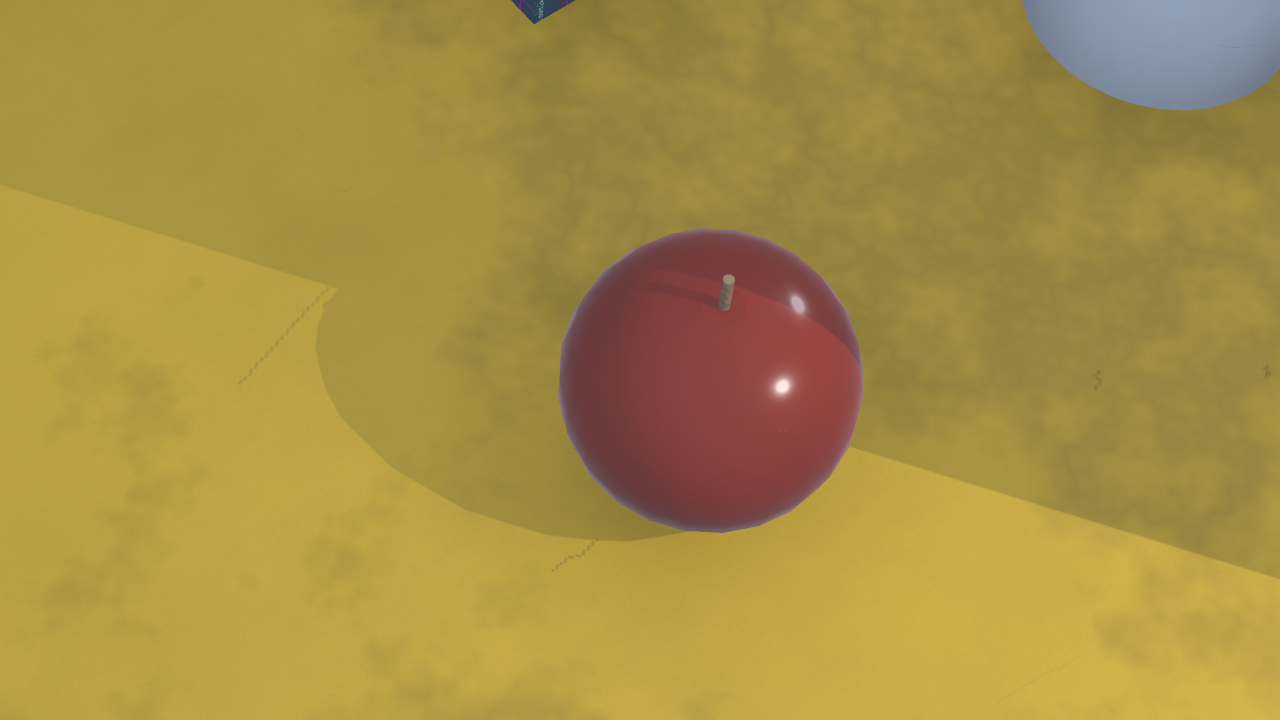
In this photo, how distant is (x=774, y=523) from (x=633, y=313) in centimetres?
7.0

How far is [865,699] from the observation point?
0.562 meters

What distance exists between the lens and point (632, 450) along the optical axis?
54.0cm

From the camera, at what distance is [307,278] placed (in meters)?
0.607

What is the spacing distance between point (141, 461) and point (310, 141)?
95mm

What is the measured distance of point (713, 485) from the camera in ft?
1.771

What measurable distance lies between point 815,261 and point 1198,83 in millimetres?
108

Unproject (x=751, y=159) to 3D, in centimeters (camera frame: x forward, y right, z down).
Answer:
(63.4, 2.7, -4.9)

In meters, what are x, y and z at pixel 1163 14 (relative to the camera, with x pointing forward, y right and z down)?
(0.621, 0.125, -0.083)

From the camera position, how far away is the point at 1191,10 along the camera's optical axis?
0.617m

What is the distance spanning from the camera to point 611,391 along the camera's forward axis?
21.24 inches

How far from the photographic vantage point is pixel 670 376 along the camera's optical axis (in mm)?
534

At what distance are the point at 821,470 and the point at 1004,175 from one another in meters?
0.121

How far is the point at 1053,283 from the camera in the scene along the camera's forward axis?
0.621m

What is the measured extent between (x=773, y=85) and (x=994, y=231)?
0.220ft

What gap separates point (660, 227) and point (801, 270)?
0.076m

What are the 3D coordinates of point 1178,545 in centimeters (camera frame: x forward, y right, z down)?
(58.7, 12.2, 4.2)

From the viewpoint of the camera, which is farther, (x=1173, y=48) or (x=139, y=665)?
(x=1173, y=48)

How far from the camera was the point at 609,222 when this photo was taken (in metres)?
0.621

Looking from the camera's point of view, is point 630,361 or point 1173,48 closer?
point 630,361

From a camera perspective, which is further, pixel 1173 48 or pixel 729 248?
pixel 1173 48
